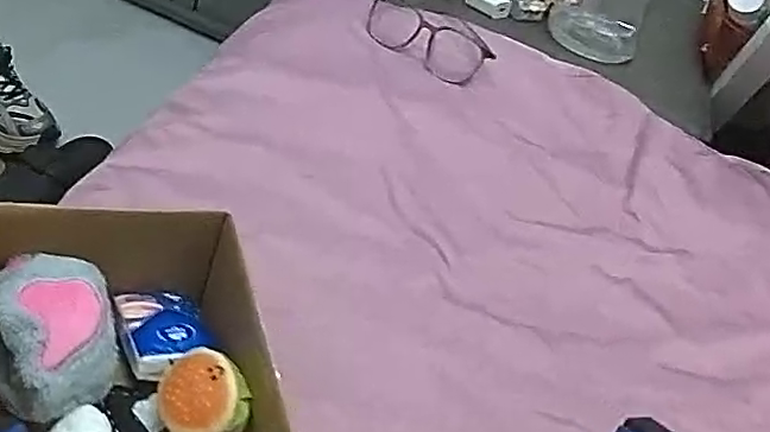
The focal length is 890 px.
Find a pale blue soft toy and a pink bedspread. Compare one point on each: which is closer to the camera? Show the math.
Pale blue soft toy: at (51, 315), depth: about 46.1 cm
Pink bedspread: at (507, 266), depth: about 69.4 cm
Comparison: 46.1 < 69.4
Closer: pale blue soft toy
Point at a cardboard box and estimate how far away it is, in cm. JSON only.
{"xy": [144, 251], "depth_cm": 53.8}
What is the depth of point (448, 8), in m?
1.063
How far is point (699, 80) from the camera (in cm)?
108.2
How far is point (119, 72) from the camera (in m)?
1.583
